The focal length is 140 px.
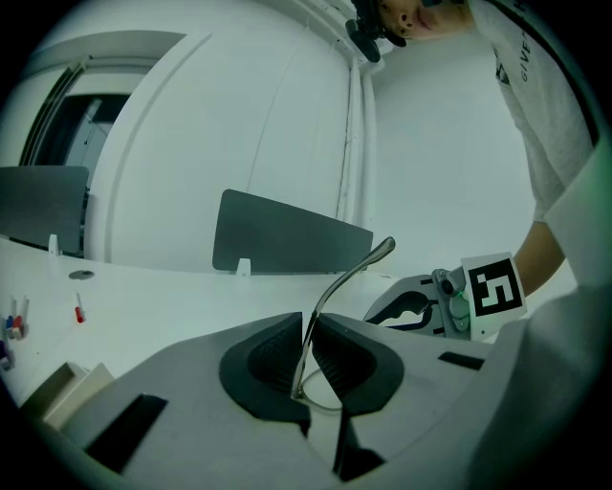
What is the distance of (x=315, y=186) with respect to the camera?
73.1 centimetres

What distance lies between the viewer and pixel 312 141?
0.69 meters

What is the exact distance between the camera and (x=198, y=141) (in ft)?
1.27

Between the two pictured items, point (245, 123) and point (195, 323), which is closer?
point (195, 323)

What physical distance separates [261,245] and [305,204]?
348mm

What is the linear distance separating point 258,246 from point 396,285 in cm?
39.5

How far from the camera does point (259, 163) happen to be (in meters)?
0.54

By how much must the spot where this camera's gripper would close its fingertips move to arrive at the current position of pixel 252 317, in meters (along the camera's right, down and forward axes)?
(-0.106, 0.079, 0.123)

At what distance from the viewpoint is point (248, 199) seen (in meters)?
0.42

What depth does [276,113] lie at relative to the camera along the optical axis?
548mm

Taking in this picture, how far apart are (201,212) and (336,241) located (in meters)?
0.57

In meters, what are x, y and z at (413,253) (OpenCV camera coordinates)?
(0.682, 0.064, 0.812)

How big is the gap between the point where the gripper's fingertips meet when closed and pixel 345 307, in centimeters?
26.2

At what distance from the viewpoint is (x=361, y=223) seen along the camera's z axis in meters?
0.93

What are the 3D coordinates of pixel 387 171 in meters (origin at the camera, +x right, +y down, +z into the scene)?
(0.594, -0.531, 0.931)

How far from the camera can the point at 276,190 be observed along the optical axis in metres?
0.60

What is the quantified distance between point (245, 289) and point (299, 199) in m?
0.49

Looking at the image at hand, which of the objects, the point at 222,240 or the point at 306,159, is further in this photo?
the point at 306,159

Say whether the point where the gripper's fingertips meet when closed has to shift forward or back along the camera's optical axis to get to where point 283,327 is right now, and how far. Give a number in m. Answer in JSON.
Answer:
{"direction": "back", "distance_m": 0.027}

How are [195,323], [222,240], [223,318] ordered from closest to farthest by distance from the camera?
[195,323] < [223,318] < [222,240]

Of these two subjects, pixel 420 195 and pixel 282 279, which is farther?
pixel 420 195

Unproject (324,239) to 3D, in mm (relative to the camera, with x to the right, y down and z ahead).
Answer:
(73, -15, 622)

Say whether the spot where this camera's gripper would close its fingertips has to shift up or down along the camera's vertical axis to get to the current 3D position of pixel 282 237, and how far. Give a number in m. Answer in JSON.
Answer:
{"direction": "up", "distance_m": 0.072}

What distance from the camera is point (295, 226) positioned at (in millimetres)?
528

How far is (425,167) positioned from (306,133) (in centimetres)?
83.8

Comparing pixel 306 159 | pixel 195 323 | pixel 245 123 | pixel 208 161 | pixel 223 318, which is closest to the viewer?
pixel 195 323

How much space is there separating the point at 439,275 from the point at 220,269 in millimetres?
494
